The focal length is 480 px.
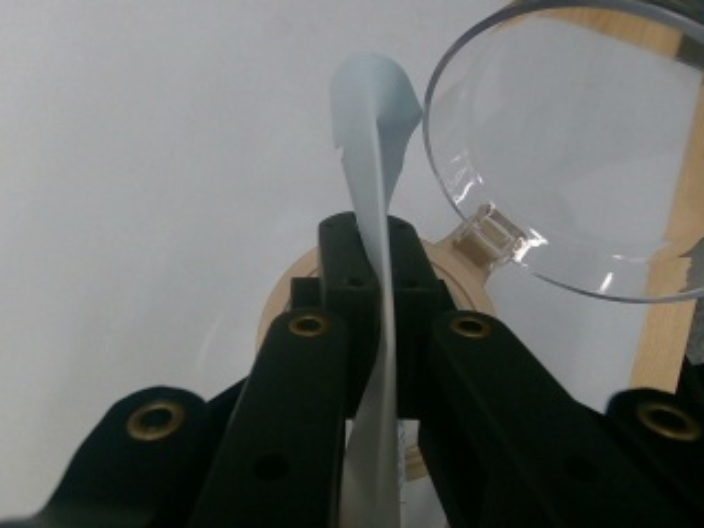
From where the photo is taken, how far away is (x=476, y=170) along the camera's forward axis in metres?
0.142

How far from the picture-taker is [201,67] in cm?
27.1

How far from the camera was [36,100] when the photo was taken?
25.9cm

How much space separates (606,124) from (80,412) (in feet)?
1.059

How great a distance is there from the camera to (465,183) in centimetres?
14.2

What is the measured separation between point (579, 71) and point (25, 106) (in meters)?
0.317

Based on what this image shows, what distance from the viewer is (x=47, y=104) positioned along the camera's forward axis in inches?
10.22

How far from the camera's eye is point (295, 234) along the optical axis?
0.837 feet

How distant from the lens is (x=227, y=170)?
0.259 m

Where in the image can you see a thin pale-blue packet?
(370,141)

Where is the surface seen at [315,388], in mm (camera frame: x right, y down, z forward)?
(-5, 17, 64)

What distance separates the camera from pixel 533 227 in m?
0.145

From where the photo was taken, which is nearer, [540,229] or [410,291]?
[410,291]

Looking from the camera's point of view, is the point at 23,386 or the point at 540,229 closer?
the point at 540,229

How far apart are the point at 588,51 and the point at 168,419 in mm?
316

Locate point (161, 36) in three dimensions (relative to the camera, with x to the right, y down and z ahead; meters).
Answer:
(-0.112, -0.134, 0.274)

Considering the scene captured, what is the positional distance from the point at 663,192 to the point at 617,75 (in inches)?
2.93

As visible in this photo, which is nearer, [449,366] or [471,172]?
[449,366]
